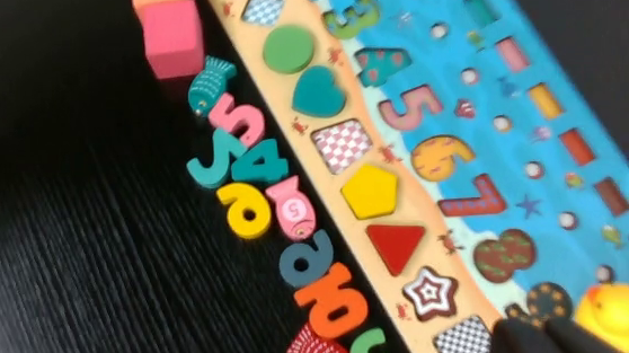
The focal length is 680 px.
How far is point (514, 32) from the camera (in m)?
0.482
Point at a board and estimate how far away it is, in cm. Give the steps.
Position in the image: (427, 111)
Edge pixels: (326, 208), (561, 71)
Size in pixels = √((561 - 326)² + (208 - 71)²) = 272 px
Actual size ≈ 18.9 cm
Depth = focal length × actual size / size in pixels = 680 × 18.9 / 272 = 47.2 cm
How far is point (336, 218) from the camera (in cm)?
44.1
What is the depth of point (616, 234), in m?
0.434
